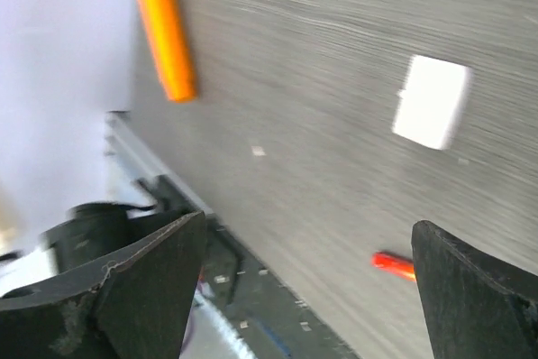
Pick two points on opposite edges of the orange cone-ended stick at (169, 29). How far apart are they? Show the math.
Actual size: about 3.9 cm
Edge pixels: (147, 35), (182, 26)
Size in the image = sqrt((182 - 147)^2 + (35 - 26)^2) = 36 px
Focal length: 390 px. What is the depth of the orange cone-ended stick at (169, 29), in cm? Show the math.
Distance from the camera = focal length * actual size / size in the image = 390 * 3.9 / 36 = 42.2 cm
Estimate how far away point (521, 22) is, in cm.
19.3
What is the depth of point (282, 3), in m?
0.318
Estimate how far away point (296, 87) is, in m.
0.317
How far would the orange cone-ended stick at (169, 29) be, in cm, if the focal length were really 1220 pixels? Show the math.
Distance from the camera = focal length * actual size / size in the image = 1220 * 3.9 / 36 = 132.2 cm
